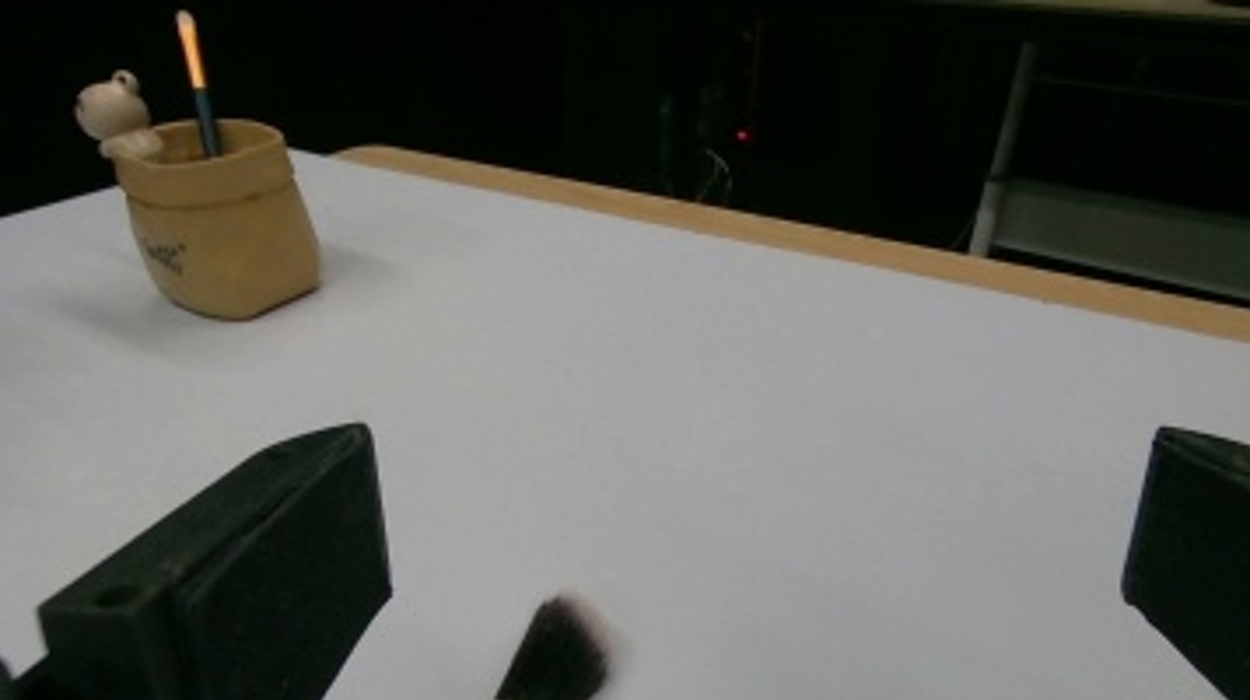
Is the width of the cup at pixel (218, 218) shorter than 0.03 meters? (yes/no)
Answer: no
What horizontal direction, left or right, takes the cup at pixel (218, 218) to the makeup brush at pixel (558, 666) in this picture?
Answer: right
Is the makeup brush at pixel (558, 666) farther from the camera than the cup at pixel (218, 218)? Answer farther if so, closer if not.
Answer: closer
